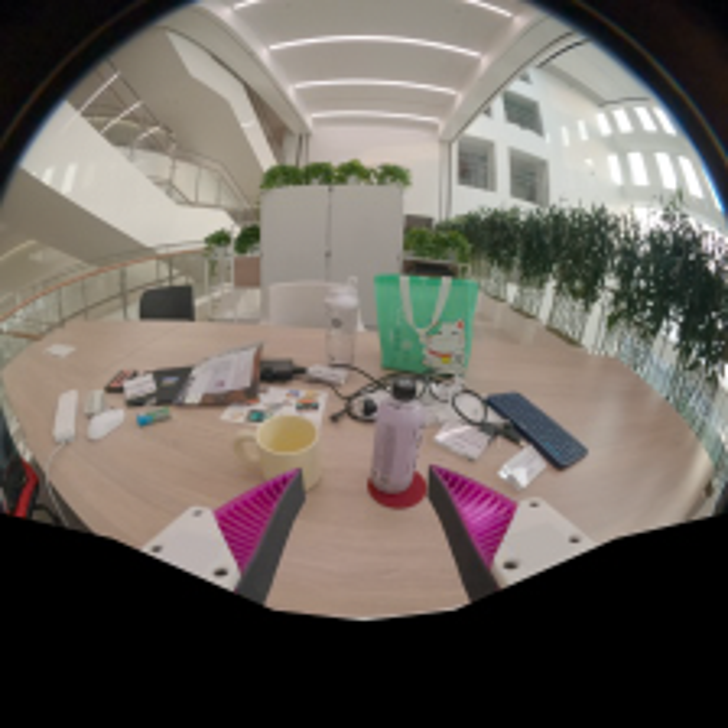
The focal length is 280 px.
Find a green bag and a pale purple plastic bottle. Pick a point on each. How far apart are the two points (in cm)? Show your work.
Green bag: at (427, 323), depth ≈ 70.7 cm
Pale purple plastic bottle: at (401, 417), depth ≈ 34.2 cm
Offset across the image ≈ 20.2 cm
Depth offset = 70.7 − 34.2 = 36.5 cm
Distance = √(offset across the image² + depth offset²) = √(20.2² + 36.5²) = 41.7 cm
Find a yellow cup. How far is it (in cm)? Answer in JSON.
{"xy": [284, 443], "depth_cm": 43.3}
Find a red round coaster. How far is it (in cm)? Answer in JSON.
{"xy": [414, 492], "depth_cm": 39.6}
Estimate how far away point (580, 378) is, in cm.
81.1
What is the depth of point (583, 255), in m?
2.038
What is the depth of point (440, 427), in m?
0.558
